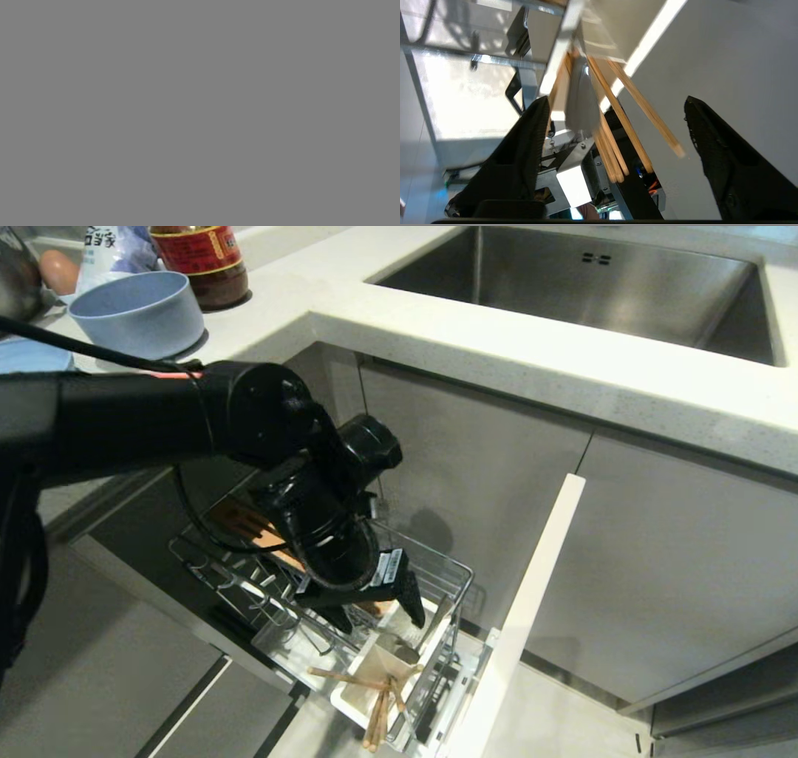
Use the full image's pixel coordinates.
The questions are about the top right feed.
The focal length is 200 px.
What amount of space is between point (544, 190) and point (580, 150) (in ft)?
0.367

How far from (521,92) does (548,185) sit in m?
0.341

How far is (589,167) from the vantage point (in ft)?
1.363

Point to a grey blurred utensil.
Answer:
(582, 102)

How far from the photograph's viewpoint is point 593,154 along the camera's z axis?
0.413m

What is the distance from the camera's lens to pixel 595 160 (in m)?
0.413

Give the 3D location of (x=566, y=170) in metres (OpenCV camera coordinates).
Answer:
(-0.065, 0.113, 0.402)

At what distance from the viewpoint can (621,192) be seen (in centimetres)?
35.1

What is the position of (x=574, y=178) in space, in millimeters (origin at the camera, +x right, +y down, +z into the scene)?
(-52, 132, 416)

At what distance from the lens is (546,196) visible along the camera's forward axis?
427mm

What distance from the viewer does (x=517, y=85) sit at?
627 mm

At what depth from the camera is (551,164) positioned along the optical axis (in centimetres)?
41.0

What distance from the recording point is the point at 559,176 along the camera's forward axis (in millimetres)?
406
